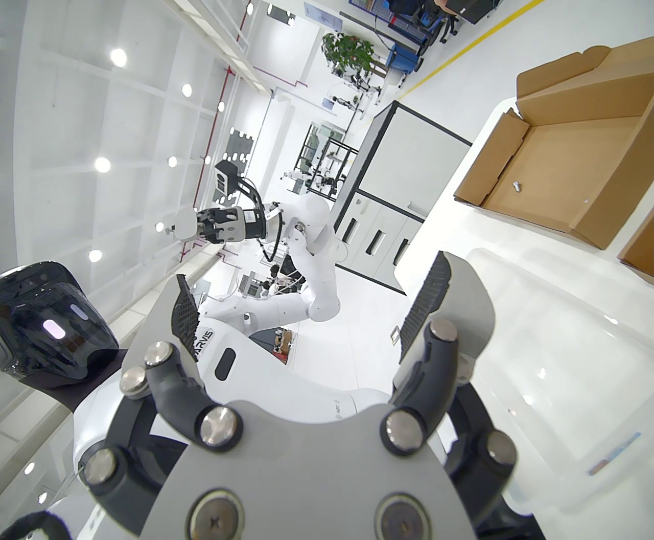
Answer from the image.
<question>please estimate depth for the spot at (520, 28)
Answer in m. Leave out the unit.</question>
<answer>1.78</answer>
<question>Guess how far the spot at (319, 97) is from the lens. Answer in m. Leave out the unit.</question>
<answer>5.26</answer>
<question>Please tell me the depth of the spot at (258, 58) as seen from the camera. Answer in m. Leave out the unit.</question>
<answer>5.06</answer>
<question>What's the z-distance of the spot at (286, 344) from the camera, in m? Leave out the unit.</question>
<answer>5.30</answer>
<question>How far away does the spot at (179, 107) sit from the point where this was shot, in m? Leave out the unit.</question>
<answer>4.06</answer>
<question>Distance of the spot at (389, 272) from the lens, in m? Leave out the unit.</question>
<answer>1.29</answer>
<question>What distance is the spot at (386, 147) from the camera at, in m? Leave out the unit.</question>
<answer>1.03</answer>
